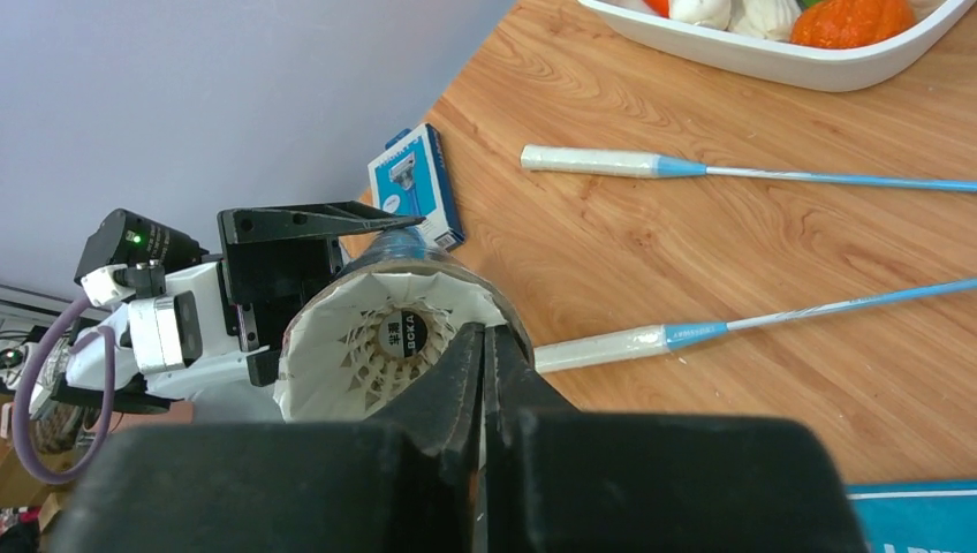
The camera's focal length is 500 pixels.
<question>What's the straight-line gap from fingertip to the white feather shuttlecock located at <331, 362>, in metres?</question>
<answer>approx. 0.039 m</answer>
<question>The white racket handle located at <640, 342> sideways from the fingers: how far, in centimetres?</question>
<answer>right 13.9 cm</answer>
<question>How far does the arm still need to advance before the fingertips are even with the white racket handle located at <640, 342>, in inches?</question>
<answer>approx. 5.7 in</answer>
